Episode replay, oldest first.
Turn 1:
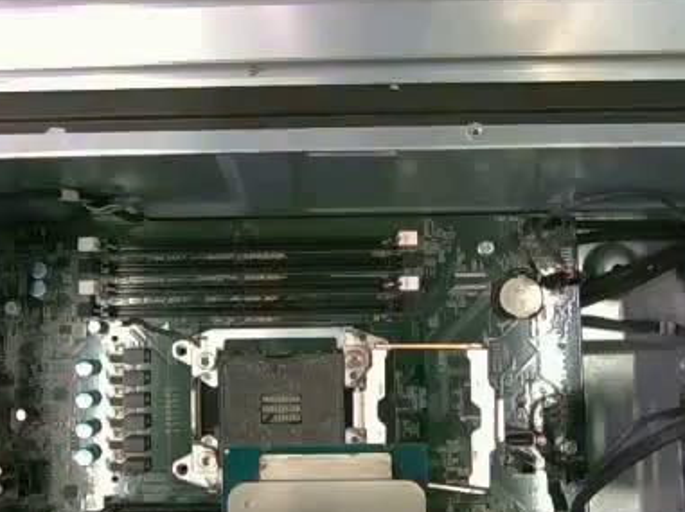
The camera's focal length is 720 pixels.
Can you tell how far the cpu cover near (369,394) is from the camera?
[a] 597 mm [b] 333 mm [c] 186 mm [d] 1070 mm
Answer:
[b]
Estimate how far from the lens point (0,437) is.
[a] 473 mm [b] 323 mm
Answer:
[b]
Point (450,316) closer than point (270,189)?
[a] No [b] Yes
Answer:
[a]
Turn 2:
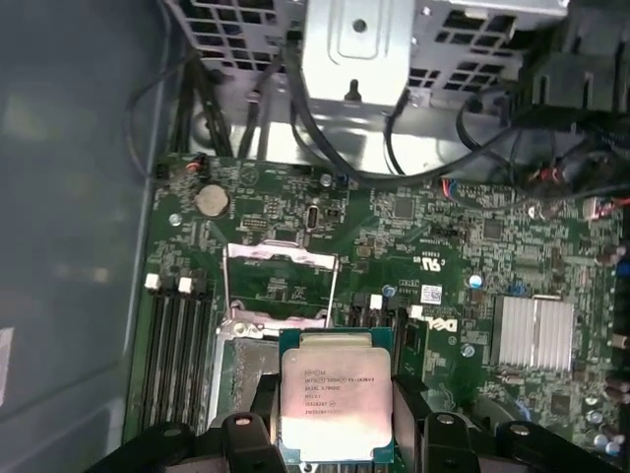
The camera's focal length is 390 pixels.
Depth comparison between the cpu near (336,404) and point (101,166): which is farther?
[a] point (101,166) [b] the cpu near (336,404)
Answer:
[a]
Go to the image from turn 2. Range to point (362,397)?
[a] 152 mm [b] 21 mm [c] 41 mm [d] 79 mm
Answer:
[a]
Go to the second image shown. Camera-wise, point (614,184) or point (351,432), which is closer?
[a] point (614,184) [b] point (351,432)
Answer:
[b]
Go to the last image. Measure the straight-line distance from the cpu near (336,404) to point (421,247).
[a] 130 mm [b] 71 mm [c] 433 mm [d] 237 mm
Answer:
[a]
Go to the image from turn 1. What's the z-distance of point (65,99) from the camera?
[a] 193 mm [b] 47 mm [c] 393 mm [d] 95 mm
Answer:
[a]
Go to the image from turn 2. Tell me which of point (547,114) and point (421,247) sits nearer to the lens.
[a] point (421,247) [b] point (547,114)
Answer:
[b]
